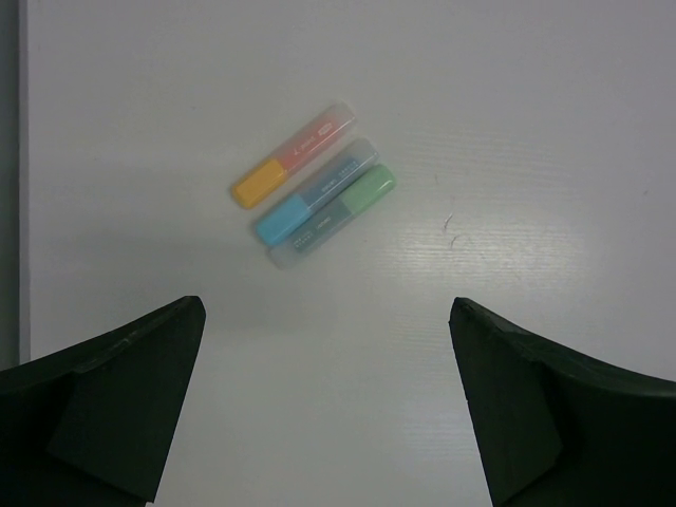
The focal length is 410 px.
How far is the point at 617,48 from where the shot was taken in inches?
13.81

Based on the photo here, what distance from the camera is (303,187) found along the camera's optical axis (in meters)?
0.34

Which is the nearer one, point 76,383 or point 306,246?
point 76,383

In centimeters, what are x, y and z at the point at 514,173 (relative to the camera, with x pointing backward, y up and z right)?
(-35.2, 7.3, 14.9)

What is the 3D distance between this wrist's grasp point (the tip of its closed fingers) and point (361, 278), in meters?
0.20

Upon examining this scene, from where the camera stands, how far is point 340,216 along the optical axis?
33.6 centimetres

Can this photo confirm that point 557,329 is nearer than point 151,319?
No

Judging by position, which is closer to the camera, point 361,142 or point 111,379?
point 111,379

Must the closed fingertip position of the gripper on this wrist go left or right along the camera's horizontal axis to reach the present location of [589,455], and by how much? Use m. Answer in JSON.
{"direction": "right", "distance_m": 0.047}

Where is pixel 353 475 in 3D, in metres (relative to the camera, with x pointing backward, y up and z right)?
(-0.360, -0.190, 0.011)

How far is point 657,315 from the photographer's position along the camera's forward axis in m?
0.36

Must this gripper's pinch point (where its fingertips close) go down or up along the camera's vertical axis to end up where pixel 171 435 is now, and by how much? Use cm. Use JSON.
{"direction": "down", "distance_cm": 3.8}

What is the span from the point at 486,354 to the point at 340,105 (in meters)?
0.28

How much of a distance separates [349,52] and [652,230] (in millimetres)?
306

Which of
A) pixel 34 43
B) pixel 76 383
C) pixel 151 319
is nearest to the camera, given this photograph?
pixel 76 383

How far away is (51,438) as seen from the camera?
0.238 feet

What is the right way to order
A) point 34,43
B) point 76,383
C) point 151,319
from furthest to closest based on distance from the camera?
point 34,43, point 151,319, point 76,383

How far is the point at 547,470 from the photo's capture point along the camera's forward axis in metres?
0.08

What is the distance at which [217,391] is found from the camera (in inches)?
13.77

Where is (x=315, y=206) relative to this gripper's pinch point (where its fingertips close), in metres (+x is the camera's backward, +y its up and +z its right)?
(-0.186, 0.059, -0.015)

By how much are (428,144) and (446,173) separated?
1.15 inches

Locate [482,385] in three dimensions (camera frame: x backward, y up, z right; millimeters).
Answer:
(-117, -36, 40)

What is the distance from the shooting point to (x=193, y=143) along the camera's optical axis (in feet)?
1.11

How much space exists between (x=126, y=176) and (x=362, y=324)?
0.759 feet

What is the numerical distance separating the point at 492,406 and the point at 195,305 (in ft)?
0.33

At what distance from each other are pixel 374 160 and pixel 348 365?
0.17 meters

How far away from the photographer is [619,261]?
360mm
